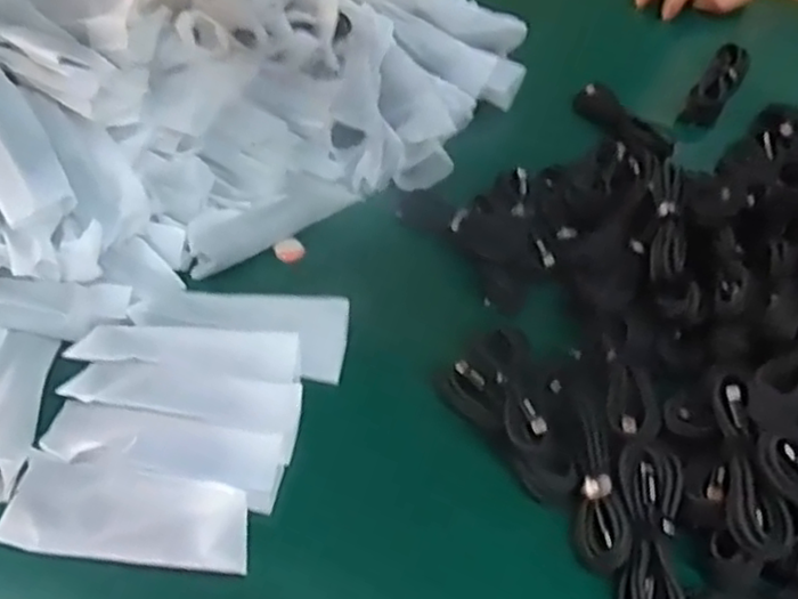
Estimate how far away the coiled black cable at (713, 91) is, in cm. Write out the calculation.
Edges: (741, 46), (687, 125)
Real size ≈ 9.2 cm
Size in the image = √((741 − 687)² + (125 − 46)²) = 96 px
Focal length ≈ 760 px
Distance = focal length × real size / size in the image = 760 × 9.2 / 96 = 72.8 cm
